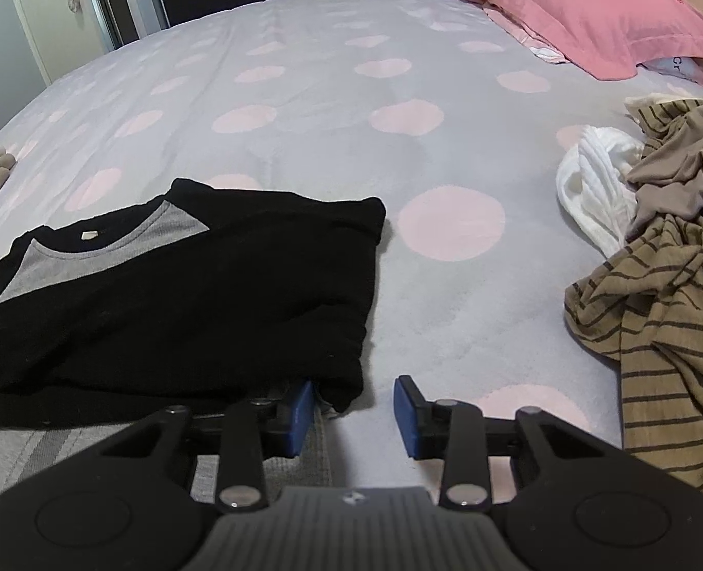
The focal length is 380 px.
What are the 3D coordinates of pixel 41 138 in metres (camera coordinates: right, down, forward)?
(-0.596, -0.287, 0.526)

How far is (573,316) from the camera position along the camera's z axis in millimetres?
175

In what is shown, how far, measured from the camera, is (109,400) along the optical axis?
17.2 cm

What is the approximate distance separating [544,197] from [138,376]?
28.0cm

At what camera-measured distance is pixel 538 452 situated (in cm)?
6.6

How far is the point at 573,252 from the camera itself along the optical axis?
212 millimetres

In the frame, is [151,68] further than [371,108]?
Yes

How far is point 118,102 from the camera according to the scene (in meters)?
0.53

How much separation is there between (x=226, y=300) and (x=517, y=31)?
67.5 centimetres

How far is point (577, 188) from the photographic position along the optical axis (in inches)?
8.59

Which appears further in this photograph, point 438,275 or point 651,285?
point 438,275

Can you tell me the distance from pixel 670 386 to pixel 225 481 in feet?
0.59

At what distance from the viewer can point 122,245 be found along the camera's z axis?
251mm

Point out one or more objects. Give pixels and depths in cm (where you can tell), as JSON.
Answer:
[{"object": "grey neck panel", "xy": [174, 226], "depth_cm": 25.2}, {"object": "door", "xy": [52, 2]}, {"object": "pink pillow", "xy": [567, 2], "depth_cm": 44.3}]

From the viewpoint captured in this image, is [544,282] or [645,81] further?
[645,81]

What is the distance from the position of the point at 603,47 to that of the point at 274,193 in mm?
563

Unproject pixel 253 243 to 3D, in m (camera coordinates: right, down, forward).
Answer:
(-0.056, -0.024, 0.217)

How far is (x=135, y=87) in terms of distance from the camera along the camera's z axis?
1.874 feet
